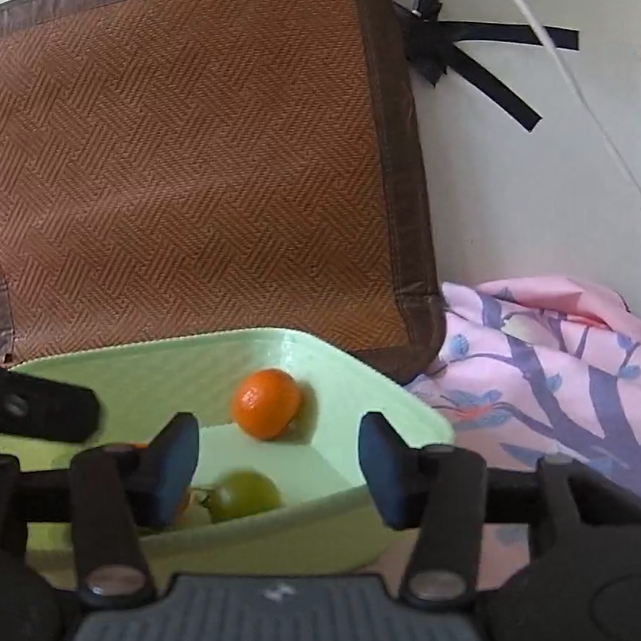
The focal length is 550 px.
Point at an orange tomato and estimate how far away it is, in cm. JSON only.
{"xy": [266, 402], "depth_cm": 27.1}
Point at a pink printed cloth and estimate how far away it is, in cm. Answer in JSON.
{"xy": [542, 366], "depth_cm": 34.0}
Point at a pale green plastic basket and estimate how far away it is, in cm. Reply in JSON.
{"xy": [326, 528], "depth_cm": 15.6}
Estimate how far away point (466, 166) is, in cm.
41.8
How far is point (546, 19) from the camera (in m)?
0.38
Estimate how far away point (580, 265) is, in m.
0.44
